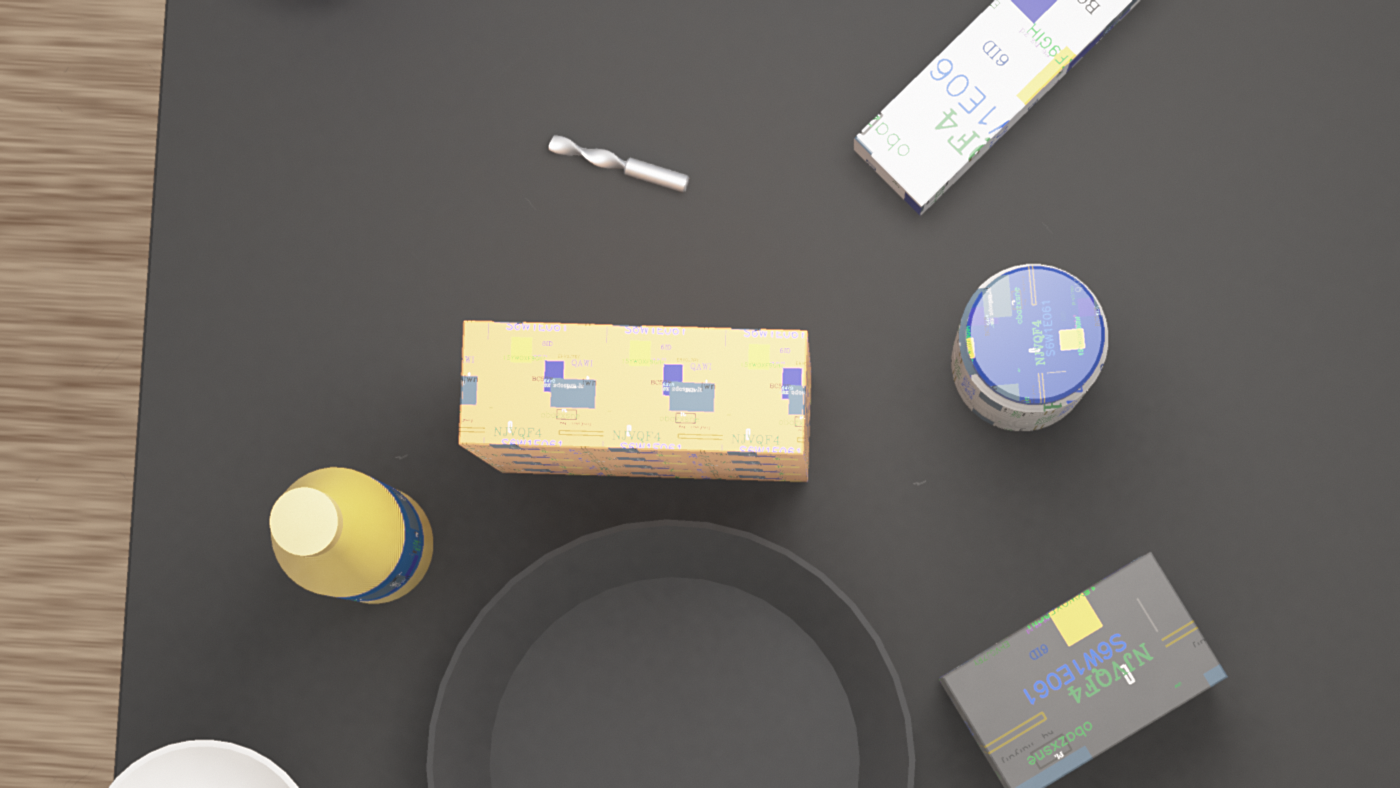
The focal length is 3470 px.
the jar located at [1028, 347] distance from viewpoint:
1.61 m
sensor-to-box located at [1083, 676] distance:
1.66 m
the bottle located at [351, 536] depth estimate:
1.58 m
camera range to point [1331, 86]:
1.76 m
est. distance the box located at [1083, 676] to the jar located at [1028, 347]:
0.17 m
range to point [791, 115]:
1.77 m
